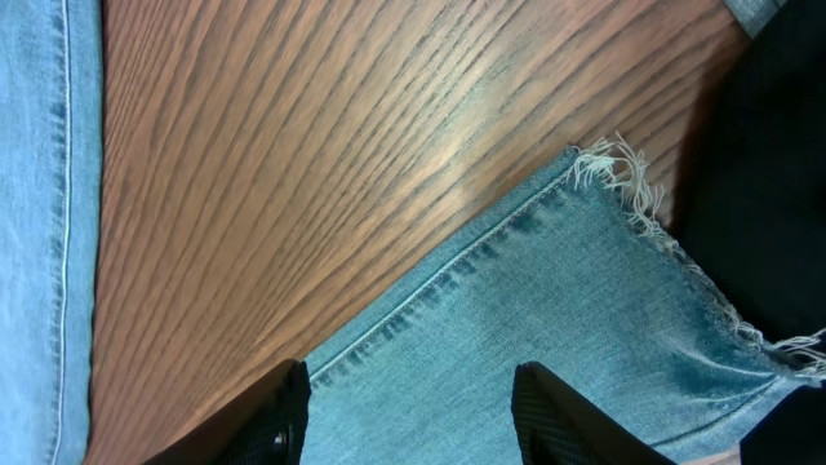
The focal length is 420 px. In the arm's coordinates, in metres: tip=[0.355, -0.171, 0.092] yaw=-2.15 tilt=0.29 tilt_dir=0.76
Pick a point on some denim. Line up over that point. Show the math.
Denim: at (49, 27)
Spot straight below the gripper: (474, 233)
Offset right in the image ≈ -0.227 m
Offset up in the image ≈ 0.087 m
Image right, in the arm's axes = (cos(yaw), sin(yaw)) = (cos(-2.15), sin(-2.15)) = (-0.547, -0.837)
Image up, in the arm's axes = (-sin(yaw), cos(yaw)) = (0.837, -0.547)
Move = offset right · image right + offset up · image up = -0.227 · (-0.547, -0.837) + 0.087 · (0.837, -0.547) = (0.197, 0.142) m
Target = tip + move = (0.355, -0.171) + (0.197, 0.142) = (0.552, -0.029) m
Distance to move = √(0.197² + 0.142²) = 0.243 m
Lined up before moving (within 0.02 m)? 0.243 ≥ 0.02, so no
